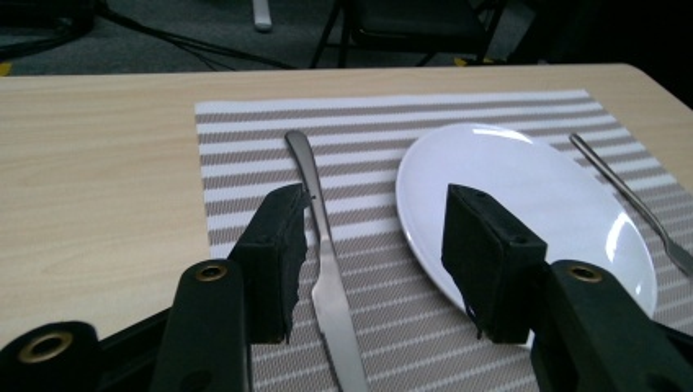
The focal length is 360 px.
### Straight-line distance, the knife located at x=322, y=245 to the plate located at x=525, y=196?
18.0 cm

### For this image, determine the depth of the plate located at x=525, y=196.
29.9 cm

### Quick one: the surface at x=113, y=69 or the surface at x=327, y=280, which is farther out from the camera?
The surface at x=113, y=69

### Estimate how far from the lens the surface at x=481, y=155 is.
31.6 cm

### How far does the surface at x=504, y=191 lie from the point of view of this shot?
29.8 cm

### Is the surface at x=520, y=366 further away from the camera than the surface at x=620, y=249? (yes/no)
No

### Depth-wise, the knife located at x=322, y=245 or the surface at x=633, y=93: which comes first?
The knife located at x=322, y=245

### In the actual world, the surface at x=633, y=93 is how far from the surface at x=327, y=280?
48.5 cm

